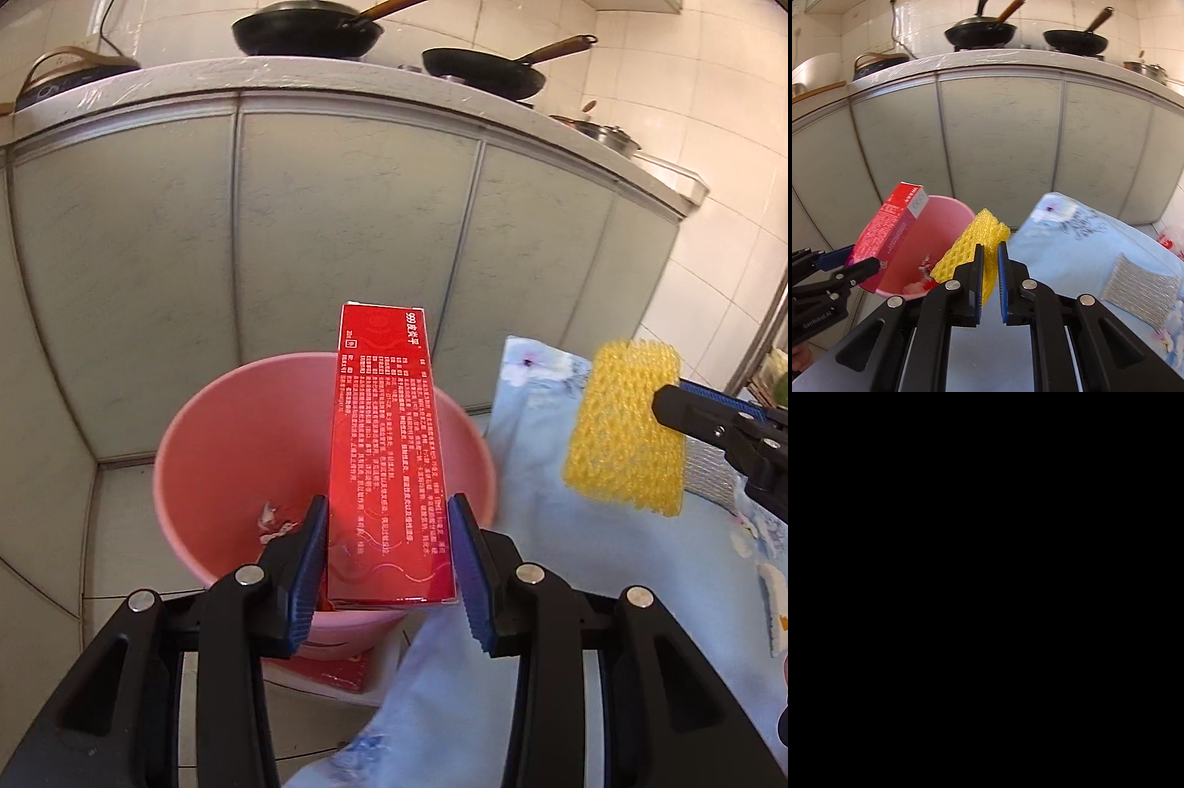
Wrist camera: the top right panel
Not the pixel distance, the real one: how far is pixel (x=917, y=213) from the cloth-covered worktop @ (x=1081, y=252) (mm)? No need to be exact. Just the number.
238
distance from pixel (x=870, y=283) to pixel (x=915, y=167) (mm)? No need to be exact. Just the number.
609
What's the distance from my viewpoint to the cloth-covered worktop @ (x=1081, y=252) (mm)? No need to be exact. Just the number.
254
